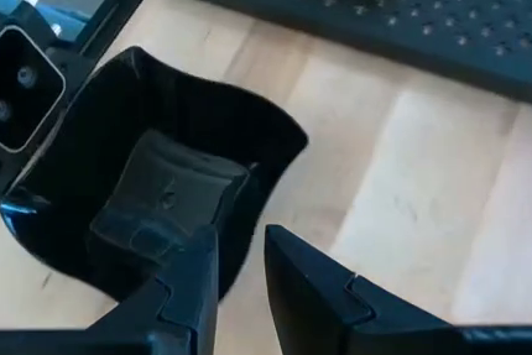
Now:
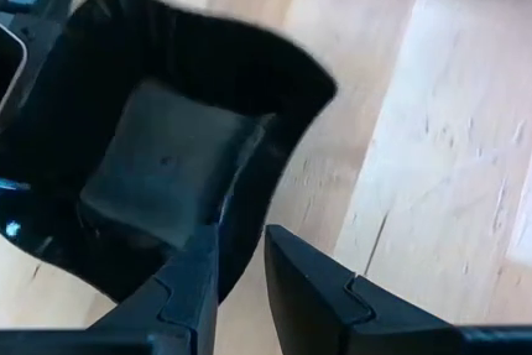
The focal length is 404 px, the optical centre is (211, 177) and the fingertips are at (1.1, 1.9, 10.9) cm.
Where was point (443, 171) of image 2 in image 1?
[407, 237]
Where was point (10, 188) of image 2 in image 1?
[34, 201]
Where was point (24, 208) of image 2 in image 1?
[42, 221]
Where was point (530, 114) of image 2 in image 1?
[478, 202]
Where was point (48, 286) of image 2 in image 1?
[59, 292]
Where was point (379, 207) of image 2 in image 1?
[352, 260]
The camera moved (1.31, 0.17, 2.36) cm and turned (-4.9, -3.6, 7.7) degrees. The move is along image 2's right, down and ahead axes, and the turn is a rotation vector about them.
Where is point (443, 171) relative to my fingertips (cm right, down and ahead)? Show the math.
In image 1: (407, 237)
Lens distortion: small
With the camera's turn undone = (407, 237) rotated by (4.9, 3.6, -7.7) degrees = (442, 174)
Disparity in y = 174 − 171 = 3 px, too small to triangulate
Depth by eye ≈ 12.6 cm
Right of the camera = (x − centre x) × depth / focal length = (443 − 211) × 12.6 / 404 = 7.2 cm
Down from the camera = (y − centre y) × depth / focal length = (171 − 177) × 12.6 / 404 = -0.2 cm
From the fingertips = (right, down, depth) − fingertips = (7.2, -0.2, 12.6) − (1.1, 1.9, 10.9) = (6.1, -2.1, 1.7) cm
Between the fingers? no
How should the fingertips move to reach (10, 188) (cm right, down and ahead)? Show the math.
In image 1: (34, 201)
Lens distortion: small
With the camera's turn undone = (34, 201) rotated by (4.9, 3.6, -7.7) degrees = (66, 188)
Disparity in x = 66 − 10 = 56 px
Pixels from centre = 66 − 211 = -145 px
Depth = (focal length × move right − pixels from centre × move ahead) / disparity = (404 × 1.31 − (-145) × 2.36) / 56 = (529.24 − (-342.2)) / 56 = 871.44 / 56 = 15.6 cm
Right of the camera = (x − centre x) × depth / focal length = (10 − 211) × 15.6 / 404 = -7.8 cm
Down from the camera = (y − centre y) × depth / focal length = (188 − 177) × 15.6 / 404 = 0.4 cm
From the fingertips = (right, down, depth) − fingertips = (-7.8, 0.4, 15.6) − (1.1, 1.9, 10.9) = (-8.9, -1.5, 4.7) cm
Between the fingers? no
